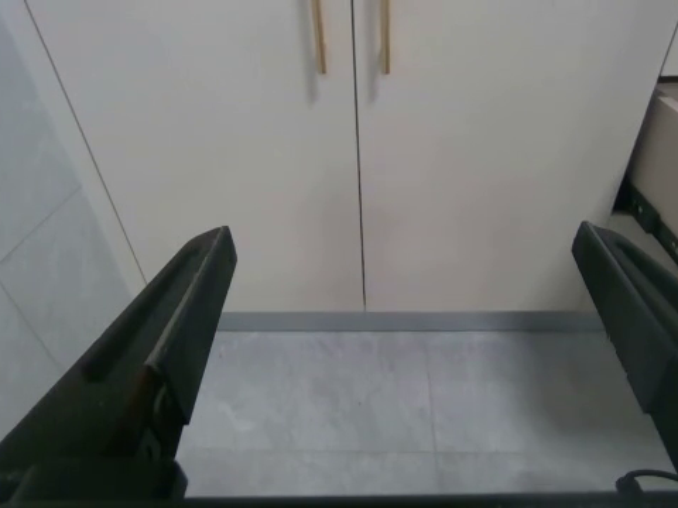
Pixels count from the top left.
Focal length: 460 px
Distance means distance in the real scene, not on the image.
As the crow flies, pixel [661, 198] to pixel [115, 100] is 78.1 cm.
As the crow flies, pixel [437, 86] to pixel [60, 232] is 57.7 cm.
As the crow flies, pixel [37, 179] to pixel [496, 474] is 82.9 cm.
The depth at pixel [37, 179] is 65.0 cm.
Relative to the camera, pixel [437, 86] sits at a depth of 61.5 cm.
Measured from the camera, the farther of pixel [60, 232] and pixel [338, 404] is pixel [338, 404].
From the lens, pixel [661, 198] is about 61.6 cm away.
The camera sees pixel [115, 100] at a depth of 65.5 cm.
